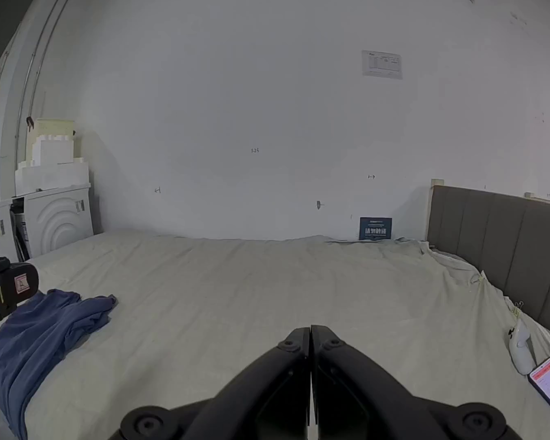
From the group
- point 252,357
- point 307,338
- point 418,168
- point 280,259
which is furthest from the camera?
point 418,168

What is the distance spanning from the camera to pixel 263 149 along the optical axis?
117.9cm

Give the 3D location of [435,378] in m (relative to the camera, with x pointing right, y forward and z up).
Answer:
(0.260, 0.263, -0.271)

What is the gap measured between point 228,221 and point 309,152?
22.46 inches

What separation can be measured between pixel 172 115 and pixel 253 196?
0.72 meters

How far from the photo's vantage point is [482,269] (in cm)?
51.3

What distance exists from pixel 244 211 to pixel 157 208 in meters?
0.59

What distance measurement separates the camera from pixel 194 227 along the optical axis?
52.44 inches

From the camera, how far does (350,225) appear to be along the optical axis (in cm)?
116.3

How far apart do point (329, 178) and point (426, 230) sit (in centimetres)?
57.4

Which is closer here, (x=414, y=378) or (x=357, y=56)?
(x=414, y=378)

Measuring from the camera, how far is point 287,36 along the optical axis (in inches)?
40.59

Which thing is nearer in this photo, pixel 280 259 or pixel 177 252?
pixel 280 259

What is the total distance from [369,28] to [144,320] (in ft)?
5.25

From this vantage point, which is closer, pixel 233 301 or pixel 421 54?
pixel 233 301

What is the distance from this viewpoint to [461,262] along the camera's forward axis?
597 millimetres

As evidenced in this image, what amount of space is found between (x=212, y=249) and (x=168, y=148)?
0.71 meters

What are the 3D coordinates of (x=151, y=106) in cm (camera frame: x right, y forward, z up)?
(-80.8, 125.2, 71.0)

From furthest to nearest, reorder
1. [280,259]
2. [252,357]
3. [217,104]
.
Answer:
[217,104] > [280,259] > [252,357]

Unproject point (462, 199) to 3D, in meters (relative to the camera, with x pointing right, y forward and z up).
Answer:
(0.696, 0.676, 0.085)

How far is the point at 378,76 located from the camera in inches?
38.93

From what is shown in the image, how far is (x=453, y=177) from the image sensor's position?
3.290 ft

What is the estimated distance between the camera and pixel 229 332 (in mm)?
460
